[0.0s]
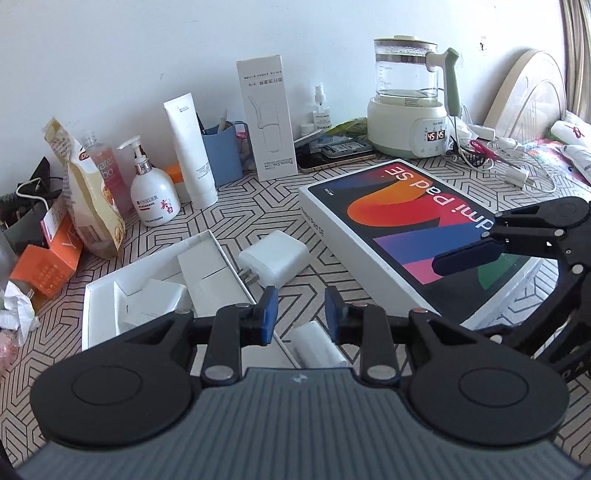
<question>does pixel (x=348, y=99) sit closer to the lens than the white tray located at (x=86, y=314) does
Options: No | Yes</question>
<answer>No</answer>
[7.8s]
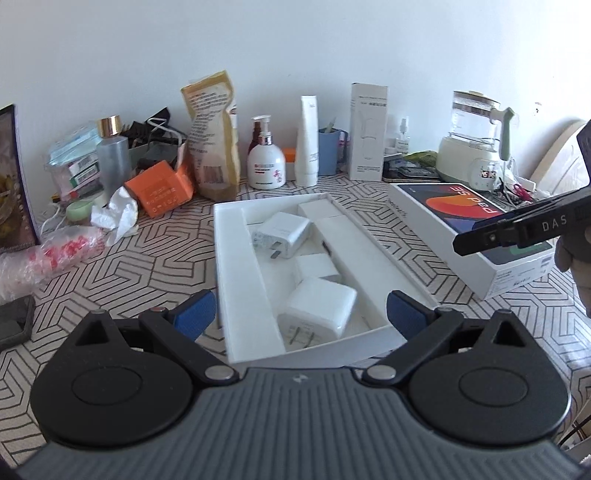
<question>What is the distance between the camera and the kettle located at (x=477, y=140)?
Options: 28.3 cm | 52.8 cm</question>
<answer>52.8 cm</answer>
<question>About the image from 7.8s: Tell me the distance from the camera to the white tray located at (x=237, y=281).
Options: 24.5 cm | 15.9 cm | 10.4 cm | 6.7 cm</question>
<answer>24.5 cm</answer>
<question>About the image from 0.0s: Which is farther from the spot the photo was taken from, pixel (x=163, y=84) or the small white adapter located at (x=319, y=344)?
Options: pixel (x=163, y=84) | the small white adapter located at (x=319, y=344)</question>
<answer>pixel (x=163, y=84)</answer>
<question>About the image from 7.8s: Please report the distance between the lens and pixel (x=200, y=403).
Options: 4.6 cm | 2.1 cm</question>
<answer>4.6 cm</answer>
